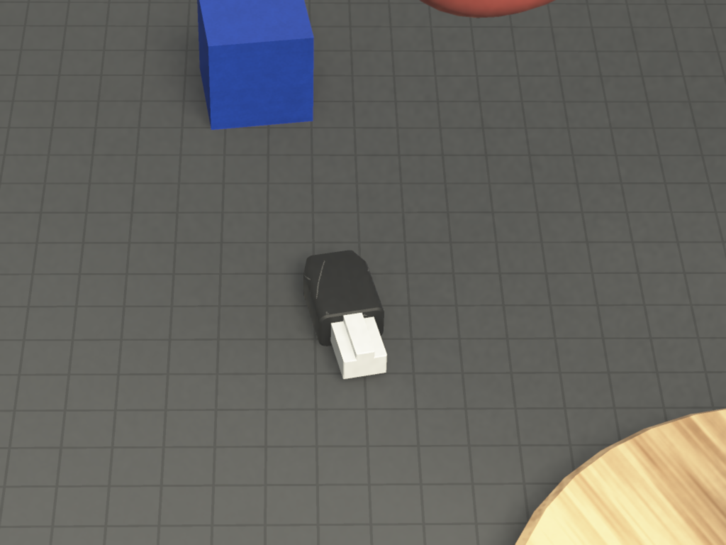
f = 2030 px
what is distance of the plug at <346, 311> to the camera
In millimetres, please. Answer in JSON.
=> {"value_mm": 539}
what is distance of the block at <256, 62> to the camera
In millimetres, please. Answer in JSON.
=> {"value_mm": 598}
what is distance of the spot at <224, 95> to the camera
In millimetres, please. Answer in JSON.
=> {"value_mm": 604}
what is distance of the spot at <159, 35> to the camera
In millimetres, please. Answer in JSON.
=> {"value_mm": 646}
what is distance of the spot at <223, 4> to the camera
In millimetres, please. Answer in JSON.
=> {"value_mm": 606}
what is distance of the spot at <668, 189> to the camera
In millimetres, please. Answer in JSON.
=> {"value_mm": 597}
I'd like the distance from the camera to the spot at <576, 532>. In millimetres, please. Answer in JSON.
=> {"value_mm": 481}
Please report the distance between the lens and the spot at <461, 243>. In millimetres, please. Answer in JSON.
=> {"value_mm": 577}
